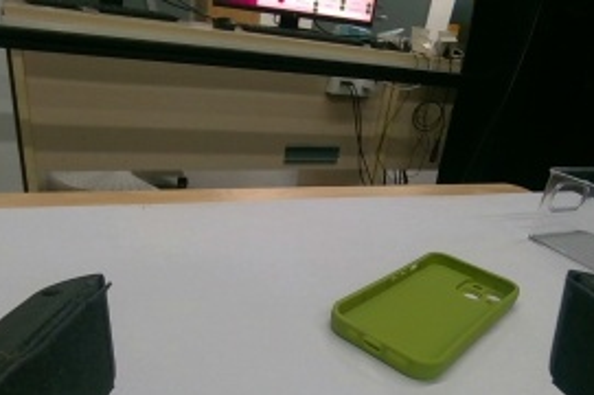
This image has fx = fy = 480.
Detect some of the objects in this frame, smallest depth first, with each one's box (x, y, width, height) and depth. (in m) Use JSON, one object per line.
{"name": "green phone case", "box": [331, 252, 188, 128], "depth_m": 0.318}
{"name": "white power outlet", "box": [327, 77, 50, 20], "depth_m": 1.569}
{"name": "black keyboard", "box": [237, 24, 133, 22], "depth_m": 1.625}

